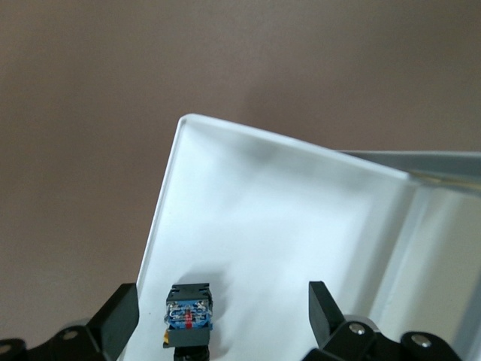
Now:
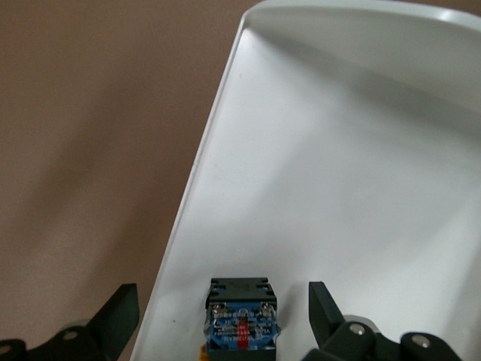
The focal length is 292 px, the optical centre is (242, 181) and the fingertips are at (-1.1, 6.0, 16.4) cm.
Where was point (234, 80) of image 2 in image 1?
[179, 157]
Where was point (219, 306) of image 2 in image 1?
[173, 303]
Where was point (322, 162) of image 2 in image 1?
[242, 207]
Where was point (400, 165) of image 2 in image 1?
[296, 206]
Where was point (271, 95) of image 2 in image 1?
[204, 166]
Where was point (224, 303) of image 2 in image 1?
[175, 301]
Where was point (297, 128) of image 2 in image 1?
[224, 187]
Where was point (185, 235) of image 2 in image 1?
[153, 257]
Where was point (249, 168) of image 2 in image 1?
[192, 214]
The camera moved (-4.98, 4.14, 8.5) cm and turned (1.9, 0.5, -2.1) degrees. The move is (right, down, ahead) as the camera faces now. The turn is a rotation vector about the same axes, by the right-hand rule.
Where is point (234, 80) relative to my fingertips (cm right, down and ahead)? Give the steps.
Same point in image 1: (179, 157)
Lens distortion: small
Corrected for the turn = (179, 157) rotated by (-1.9, -0.5, 2.1) degrees = (177, 164)
Parallax in y = 164 - 80 = 84 px
Pixels from centre = 164 - 181 = -17 px
Depth = (focal length * move down - pixels from centre * move ahead) / parallax = (292 * 4.14 - (-17) * 8.5) / 84 = (1208.88 - (-144.5)) / 84 = 1353.38 / 84 = 16.1 cm
Right of the camera = (x - centre x) * depth / focal length = (234 - 242) * 16.1 / 292 = -0.4 cm
Down from the camera = (y - centre y) * depth / focal length = (80 - 181) * 16.1 / 292 = -5.6 cm
From the fingertips = (right, down, depth) - fingertips = (-0.4, -5.6, 16.1) - (-1.1, 6.0, 16.4) = (0.7, -11.6, -0.3) cm
Between the fingers? no
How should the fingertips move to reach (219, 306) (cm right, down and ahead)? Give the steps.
Same point in image 1: (173, 303)
Lens distortion: small
Corrected for the turn = (173, 303) rotated by (-1.9, -0.5, 2.1) degrees = (165, 312)
Parallax in x = 165 - 219 = -54 px
Pixels from centre = 165 - 242 = -77 px
Depth = (focal length * move right - pixels from centre * move ahead) / parallax = (292 * (-4.98) - (-77) * 8.5) / (-54) = (-1454.16 - (-654.5)) / (-54) = -799.66 / (-54) = 14.8 cm
Right of the camera = (x - centre x) * depth / focal length = (219 - 242) * 14.8 / 292 = -1.2 cm
Down from the camera = (y - centre y) * depth / focal length = (306 - 181) * 14.8 / 292 = 6.3 cm
From the fingertips = (right, down, depth) - fingertips = (-1.2, 6.3, 14.8) - (-1.1, 6.0, 16.4) = (-0.1, 0.3, -1.6) cm
Between the fingers? yes
